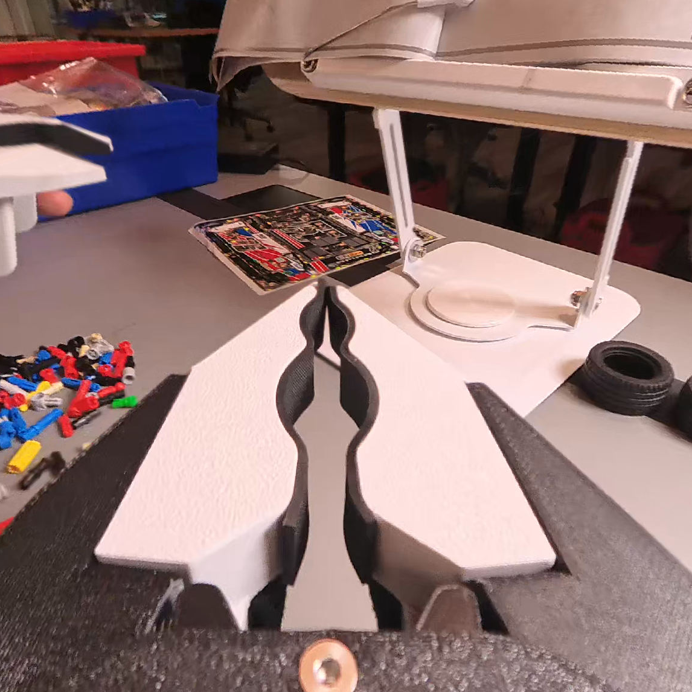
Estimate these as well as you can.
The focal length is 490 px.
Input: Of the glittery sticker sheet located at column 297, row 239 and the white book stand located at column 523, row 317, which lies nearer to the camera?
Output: white book stand
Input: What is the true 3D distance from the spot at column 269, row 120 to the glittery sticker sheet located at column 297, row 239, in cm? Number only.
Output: 427.7
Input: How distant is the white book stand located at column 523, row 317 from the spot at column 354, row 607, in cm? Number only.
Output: 22.9
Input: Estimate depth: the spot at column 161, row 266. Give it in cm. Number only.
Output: 42.0
